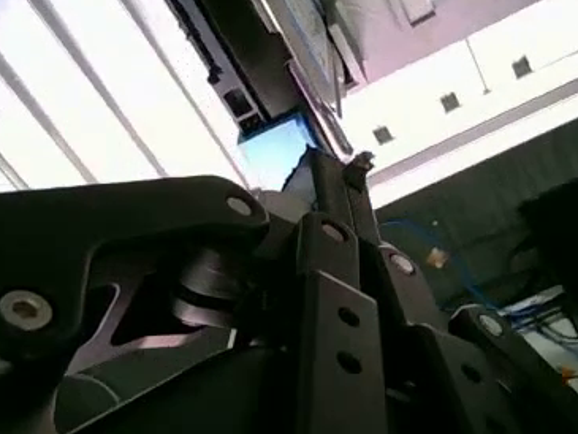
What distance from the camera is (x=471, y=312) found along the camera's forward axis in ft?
0.385

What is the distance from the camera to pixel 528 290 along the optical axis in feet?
4.652

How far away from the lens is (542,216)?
126.7 centimetres

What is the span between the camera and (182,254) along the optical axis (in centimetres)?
10.4

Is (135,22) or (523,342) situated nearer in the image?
(523,342)

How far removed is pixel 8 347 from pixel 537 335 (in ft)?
4.597

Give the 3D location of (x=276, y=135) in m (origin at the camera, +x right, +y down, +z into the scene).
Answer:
(-0.004, -0.023, 0.177)

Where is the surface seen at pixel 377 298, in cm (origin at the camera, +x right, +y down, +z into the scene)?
(1.6, 1.5, 11.6)

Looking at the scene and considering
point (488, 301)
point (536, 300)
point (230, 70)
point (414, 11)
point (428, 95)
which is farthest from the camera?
point (488, 301)

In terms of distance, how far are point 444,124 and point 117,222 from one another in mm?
279

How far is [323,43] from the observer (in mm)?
247

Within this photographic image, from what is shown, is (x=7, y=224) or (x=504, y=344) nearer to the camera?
(x=7, y=224)

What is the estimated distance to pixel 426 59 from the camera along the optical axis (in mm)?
325

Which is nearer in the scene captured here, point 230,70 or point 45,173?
point 230,70

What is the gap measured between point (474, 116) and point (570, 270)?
34.99 inches

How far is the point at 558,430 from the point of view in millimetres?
97

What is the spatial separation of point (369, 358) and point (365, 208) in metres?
0.062

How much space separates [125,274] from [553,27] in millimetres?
290

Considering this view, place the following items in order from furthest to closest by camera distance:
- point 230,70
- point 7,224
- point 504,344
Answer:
point 230,70, point 504,344, point 7,224

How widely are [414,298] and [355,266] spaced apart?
0.013m

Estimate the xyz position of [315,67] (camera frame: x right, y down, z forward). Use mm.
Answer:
(8, -47, 197)

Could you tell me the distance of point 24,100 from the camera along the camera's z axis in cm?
33.6

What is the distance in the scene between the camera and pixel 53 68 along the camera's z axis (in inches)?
12.89
